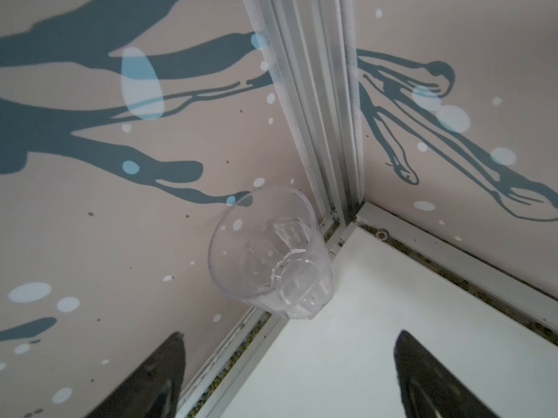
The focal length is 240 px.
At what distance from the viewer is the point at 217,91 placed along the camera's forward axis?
148 mm

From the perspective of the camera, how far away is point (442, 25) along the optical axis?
0.375 feet

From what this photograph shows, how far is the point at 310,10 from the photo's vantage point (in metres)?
0.133

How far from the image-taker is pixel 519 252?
0.177 meters

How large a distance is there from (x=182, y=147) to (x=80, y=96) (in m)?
0.051

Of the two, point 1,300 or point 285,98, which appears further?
point 285,98

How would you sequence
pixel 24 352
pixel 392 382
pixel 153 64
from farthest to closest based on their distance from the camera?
pixel 392 382 > pixel 24 352 > pixel 153 64

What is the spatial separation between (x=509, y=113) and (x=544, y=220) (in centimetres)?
7.7

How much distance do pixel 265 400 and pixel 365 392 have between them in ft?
0.260

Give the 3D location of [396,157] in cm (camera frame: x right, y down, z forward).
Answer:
(9.9, -4.1, 19.9)

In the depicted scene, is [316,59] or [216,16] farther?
[316,59]

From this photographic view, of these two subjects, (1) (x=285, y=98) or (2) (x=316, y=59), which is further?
(1) (x=285, y=98)

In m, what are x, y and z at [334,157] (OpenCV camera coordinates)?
(0.048, -0.042, 0.206)

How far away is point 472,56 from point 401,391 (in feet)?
0.479

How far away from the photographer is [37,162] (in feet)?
0.361

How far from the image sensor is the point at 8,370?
0.462 ft

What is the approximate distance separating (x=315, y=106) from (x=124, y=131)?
0.124 m

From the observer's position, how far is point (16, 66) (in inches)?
3.69

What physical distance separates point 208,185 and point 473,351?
218 mm

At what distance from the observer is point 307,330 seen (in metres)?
0.212

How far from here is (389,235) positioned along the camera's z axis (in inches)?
9.69

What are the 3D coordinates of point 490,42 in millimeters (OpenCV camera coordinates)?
(98, -72, 107)

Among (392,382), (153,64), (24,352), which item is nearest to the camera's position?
(153,64)
